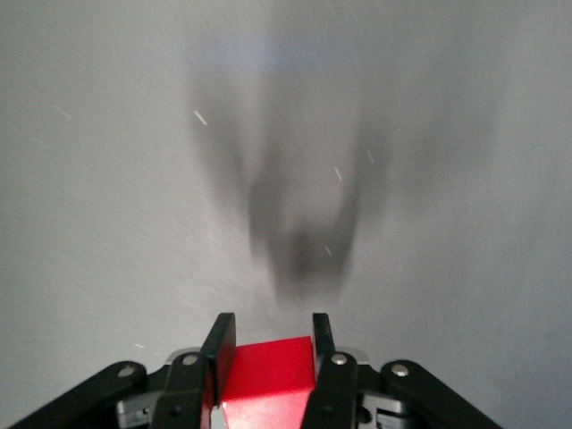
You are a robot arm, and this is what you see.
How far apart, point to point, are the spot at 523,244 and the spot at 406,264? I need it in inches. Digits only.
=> 2.4
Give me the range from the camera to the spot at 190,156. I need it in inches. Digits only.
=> 6.5
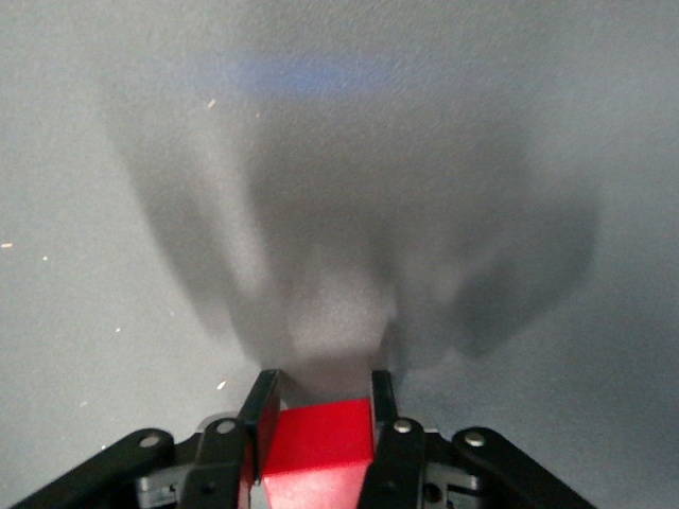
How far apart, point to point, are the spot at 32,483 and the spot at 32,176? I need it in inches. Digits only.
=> 5.7
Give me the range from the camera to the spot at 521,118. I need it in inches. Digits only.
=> 4.4
